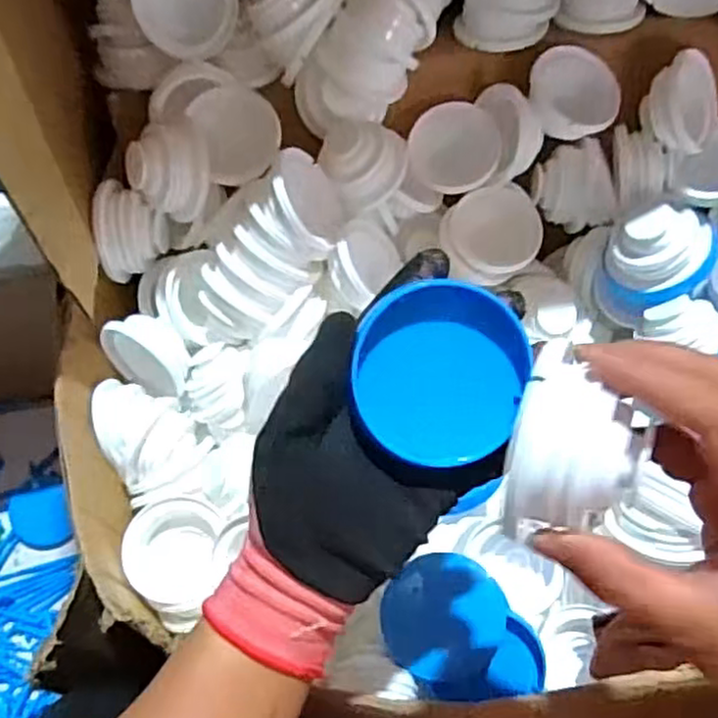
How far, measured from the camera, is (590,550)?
0.770 ft

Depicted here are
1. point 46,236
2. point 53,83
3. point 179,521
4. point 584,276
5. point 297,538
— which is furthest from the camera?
point 584,276

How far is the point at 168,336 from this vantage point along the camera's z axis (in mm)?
543

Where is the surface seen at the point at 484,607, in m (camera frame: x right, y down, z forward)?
(0.081, 0.162, 0.432)

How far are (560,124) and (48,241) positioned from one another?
384 millimetres

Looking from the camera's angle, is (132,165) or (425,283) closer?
(425,283)

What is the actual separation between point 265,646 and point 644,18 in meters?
0.58

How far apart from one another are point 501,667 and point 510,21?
49.1cm

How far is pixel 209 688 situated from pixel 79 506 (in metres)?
0.20

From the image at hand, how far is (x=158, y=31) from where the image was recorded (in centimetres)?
54.4

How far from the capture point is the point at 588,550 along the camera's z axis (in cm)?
23.5

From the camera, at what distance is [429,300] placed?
0.31 m

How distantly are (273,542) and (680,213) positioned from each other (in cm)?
40.4

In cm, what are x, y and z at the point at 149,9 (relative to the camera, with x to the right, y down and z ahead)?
(-14.9, -24.3, 54.0)

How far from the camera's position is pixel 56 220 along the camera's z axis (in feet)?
1.51

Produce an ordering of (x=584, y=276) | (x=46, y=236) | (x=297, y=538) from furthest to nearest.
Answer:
1. (x=584, y=276)
2. (x=46, y=236)
3. (x=297, y=538)

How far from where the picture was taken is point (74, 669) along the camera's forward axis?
400mm

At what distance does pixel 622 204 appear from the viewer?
0.58 meters

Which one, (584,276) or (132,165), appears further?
(584,276)

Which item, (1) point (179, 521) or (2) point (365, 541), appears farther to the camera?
(1) point (179, 521)

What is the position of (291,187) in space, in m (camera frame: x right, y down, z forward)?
(-0.050, -0.122, 0.539)

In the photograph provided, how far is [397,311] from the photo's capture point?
30.5 cm
